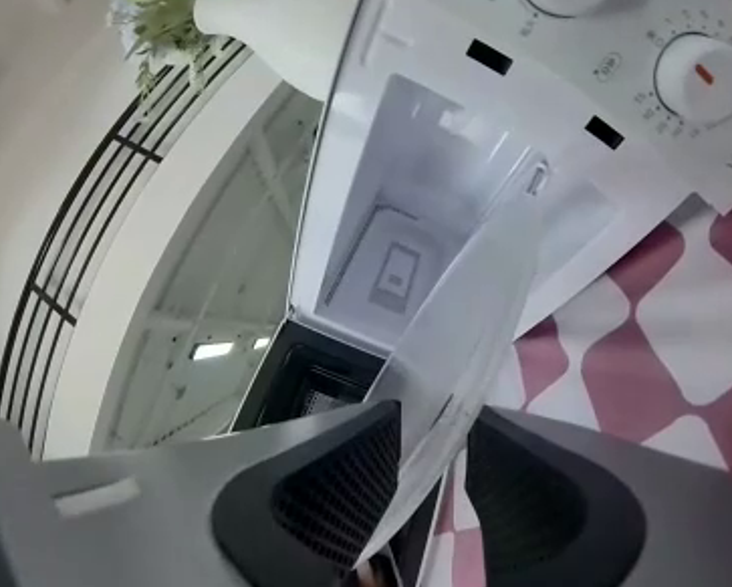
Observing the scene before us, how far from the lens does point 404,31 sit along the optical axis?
0.12 meters

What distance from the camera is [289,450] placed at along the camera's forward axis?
0.08 meters

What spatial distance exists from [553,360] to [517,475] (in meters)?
0.21

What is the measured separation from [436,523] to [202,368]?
4181mm

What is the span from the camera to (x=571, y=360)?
22.4 centimetres

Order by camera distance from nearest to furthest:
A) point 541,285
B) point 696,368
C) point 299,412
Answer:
1. point 696,368
2. point 541,285
3. point 299,412

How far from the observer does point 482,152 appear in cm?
39.7

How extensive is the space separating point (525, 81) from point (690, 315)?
181 mm

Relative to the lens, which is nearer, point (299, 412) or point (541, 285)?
point (541, 285)

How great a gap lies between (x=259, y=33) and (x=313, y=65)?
0.216 ft

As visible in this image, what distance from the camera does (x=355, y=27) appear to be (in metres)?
0.13

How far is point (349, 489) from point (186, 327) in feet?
11.79

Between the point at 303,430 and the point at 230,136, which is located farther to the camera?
the point at 230,136

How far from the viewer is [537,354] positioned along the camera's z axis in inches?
10.63

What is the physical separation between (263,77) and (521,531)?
9.978 ft

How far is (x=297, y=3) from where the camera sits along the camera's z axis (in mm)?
191

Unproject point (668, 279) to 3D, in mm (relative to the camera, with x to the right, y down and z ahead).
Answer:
(207, -5, 148)

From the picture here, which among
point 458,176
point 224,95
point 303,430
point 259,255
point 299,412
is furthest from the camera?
point 259,255

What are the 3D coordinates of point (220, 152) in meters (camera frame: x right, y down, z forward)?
(-1.165, -1.057, 2.196)

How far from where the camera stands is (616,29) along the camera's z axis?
66 mm

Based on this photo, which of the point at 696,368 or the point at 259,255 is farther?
the point at 259,255

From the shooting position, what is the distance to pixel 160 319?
263.5 centimetres

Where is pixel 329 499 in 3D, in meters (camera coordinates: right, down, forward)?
(-0.012, 0.060, 0.083)
